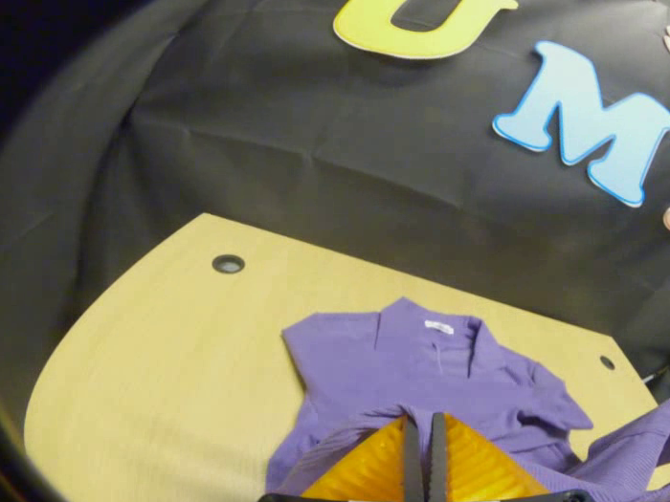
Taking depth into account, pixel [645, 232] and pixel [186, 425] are 92.2 centimetres apart.
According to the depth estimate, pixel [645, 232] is 43.5 centimetres from the camera.
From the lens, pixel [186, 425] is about 22.8 centimetres away.
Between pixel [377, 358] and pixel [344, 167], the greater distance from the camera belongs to pixel [344, 167].
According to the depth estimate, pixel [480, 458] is 7.7 centimetres from the camera.
